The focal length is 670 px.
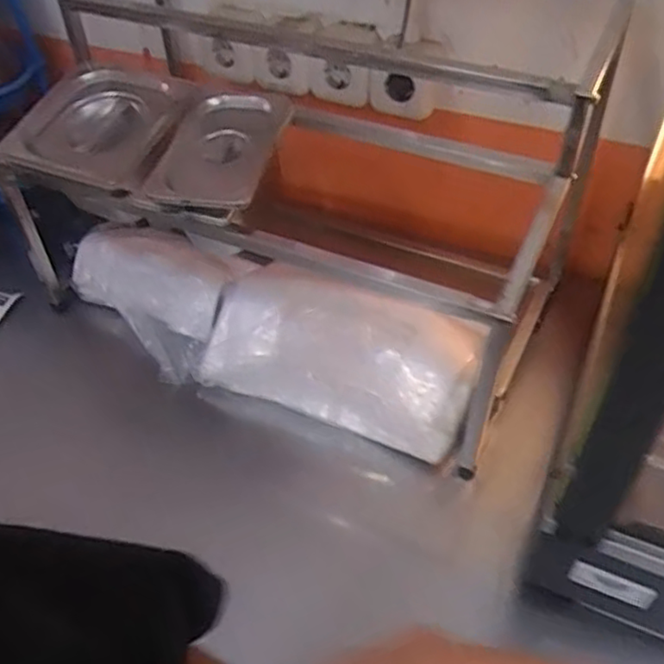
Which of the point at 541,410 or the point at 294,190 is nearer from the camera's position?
the point at 541,410

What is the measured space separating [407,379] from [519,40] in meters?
0.394

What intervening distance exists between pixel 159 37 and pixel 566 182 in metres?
0.577

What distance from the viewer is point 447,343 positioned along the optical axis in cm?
72.9

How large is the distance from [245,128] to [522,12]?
0.318 metres

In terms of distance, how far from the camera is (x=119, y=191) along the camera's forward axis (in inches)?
27.51

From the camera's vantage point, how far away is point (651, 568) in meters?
0.517

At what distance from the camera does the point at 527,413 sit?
34.62 inches

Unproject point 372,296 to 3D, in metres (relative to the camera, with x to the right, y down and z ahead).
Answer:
(0.046, -0.040, 0.753)

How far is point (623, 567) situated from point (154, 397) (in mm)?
593

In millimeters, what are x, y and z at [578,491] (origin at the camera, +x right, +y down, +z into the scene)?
(183, 118, 502)

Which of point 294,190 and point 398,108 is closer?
point 398,108

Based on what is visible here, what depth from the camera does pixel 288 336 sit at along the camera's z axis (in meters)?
0.755

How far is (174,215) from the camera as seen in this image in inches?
25.51

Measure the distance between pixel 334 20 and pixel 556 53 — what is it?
28.2cm

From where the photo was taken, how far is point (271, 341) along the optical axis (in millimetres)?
764

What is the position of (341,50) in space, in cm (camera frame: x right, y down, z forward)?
(0.9, -27.6, 66.1)

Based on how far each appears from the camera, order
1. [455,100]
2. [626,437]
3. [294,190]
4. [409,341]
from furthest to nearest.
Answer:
[294,190] → [455,100] → [409,341] → [626,437]

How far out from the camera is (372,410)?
0.728m

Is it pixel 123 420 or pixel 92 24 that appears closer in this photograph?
pixel 92 24

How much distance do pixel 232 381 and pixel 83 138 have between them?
32.0 cm

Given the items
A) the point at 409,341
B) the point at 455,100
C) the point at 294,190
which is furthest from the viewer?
the point at 294,190

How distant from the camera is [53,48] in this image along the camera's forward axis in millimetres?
1017
